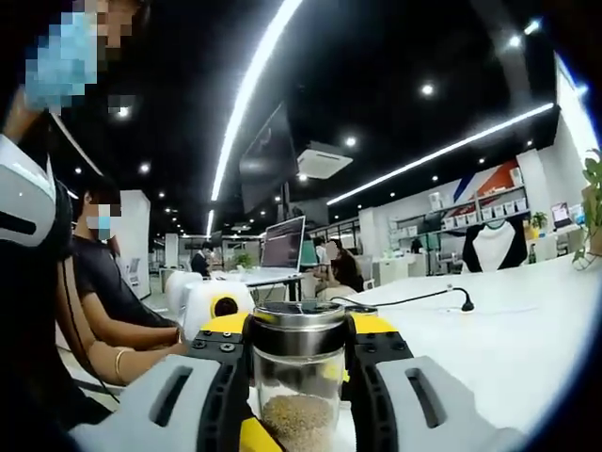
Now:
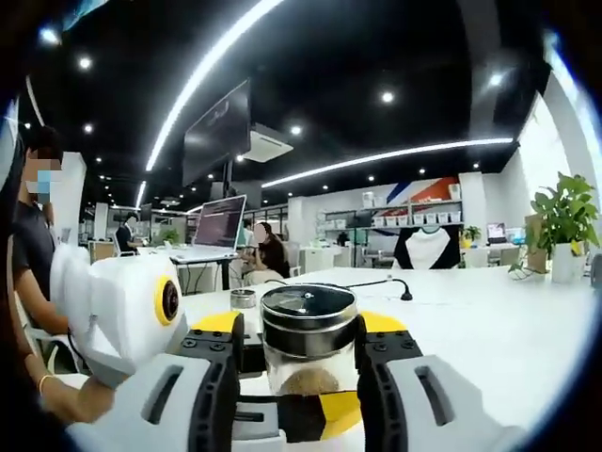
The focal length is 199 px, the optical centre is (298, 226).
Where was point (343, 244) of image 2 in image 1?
[417, 251]
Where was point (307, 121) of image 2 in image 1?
[358, 130]
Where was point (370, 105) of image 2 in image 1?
[414, 102]
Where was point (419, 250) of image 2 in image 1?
[486, 250]
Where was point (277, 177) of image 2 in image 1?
[342, 191]
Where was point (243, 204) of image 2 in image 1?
[302, 225]
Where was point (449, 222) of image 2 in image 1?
[516, 212]
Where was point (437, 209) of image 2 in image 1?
[503, 199]
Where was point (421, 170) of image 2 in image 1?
[481, 160]
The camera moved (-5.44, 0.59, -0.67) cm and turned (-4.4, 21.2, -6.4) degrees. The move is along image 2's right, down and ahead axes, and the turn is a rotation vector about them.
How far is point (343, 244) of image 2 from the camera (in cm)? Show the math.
In image 1: (417, 251)
Lens distortion: too large to triangulate
Depth by eye ≈ 552.5 cm
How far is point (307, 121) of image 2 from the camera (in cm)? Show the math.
In image 1: (358, 130)
Lens distortion: too large to triangulate
Depth by eye ≈ 305.9 cm
